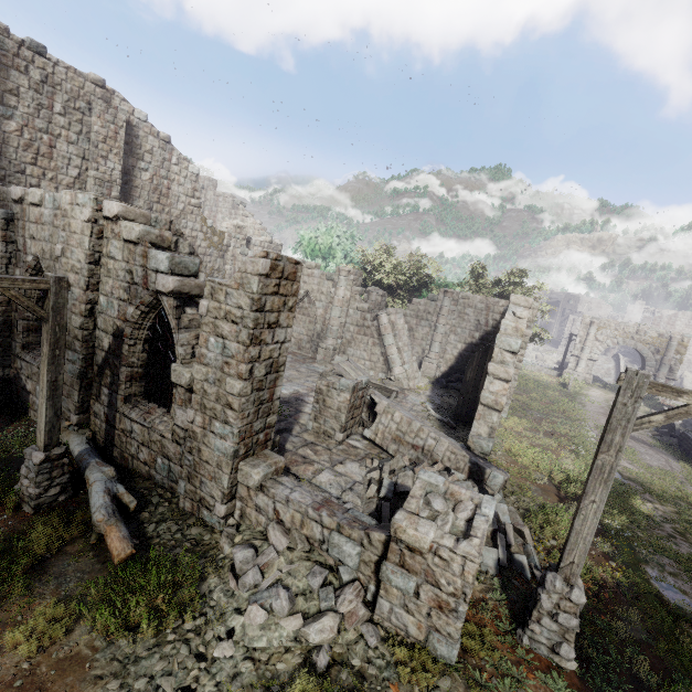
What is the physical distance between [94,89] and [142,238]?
14053 millimetres

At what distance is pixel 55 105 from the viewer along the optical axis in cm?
1521

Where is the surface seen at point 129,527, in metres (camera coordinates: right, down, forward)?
(-4.30, 3.61, 7.08)

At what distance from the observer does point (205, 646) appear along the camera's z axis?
5058 mm

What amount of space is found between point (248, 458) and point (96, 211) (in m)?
7.02

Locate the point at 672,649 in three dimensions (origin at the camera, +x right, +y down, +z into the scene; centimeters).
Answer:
(584, 542, 631)

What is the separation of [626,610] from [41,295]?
17.1 metres

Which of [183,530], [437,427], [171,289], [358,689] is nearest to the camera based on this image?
[358,689]

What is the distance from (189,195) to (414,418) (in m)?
19.5

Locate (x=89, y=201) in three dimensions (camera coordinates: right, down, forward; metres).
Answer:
(-6.13, -3.46, 8.48)

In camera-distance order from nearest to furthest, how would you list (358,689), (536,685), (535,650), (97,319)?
1. (358,689)
2. (536,685)
3. (535,650)
4. (97,319)

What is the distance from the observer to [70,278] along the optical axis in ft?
29.8

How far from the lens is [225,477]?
281 inches

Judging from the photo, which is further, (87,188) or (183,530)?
(87,188)

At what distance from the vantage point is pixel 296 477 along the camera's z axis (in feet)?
30.5

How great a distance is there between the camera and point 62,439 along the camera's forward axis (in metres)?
9.83

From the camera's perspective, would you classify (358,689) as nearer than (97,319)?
Yes

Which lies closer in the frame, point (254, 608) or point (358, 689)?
point (358, 689)

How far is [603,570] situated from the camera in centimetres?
805

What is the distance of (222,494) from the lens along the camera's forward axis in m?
7.22

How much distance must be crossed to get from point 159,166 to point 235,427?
19174 millimetres

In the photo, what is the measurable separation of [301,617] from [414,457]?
623cm

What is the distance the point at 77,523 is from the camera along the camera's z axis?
700 cm
